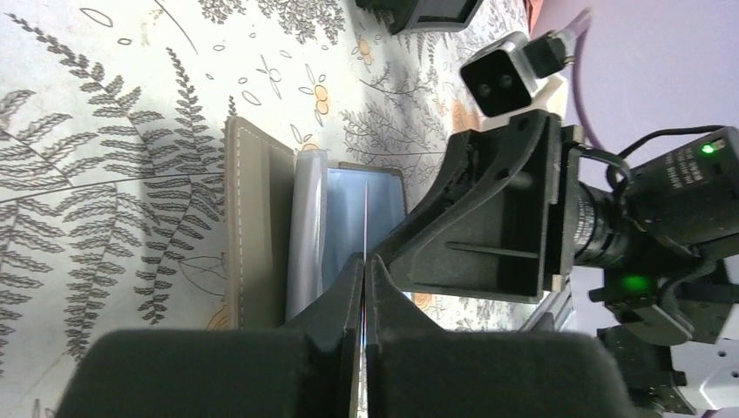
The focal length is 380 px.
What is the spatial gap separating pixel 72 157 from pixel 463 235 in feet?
0.511

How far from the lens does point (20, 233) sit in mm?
101

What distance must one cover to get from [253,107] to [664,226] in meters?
0.235

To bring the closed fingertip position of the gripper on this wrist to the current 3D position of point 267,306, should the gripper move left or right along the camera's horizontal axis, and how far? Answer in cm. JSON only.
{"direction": "left", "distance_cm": 3.0}

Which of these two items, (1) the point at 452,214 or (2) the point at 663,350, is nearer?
(1) the point at 452,214

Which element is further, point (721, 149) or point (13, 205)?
point (721, 149)

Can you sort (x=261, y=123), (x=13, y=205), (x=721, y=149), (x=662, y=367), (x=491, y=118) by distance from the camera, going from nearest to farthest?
(x=13, y=205), (x=261, y=123), (x=721, y=149), (x=491, y=118), (x=662, y=367)

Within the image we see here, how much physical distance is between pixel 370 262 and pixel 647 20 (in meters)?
0.737

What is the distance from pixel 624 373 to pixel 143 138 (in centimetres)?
46.3

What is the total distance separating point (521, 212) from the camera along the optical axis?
7.70 inches

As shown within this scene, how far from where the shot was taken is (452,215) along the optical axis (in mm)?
181

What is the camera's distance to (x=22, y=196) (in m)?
0.102

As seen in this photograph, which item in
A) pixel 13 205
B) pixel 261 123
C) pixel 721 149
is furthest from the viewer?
pixel 721 149

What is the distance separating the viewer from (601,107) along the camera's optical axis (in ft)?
2.146

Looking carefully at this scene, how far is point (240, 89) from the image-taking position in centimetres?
16.3

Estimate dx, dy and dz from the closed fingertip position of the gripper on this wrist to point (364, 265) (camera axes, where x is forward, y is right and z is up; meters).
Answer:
(-0.018, 0.000, 0.001)

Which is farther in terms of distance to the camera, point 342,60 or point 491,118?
point 491,118

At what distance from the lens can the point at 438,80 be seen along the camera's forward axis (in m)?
0.331

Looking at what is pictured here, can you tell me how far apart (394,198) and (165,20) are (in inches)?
5.44

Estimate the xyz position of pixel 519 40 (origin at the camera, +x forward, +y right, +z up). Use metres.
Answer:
(0.221, 0.088, 0.102)

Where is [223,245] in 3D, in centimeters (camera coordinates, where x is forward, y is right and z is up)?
(15.0, -5.9, -1.3)

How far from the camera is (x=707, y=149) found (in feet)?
0.652

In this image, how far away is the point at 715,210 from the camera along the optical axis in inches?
7.72

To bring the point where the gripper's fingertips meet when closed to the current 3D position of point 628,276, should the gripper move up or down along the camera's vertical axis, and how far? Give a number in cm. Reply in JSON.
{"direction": "down", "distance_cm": 2.6}

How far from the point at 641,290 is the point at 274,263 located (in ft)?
0.834

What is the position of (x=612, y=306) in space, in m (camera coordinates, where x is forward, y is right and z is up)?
(0.267, 0.173, -0.067)

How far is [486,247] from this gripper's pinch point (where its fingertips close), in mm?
68
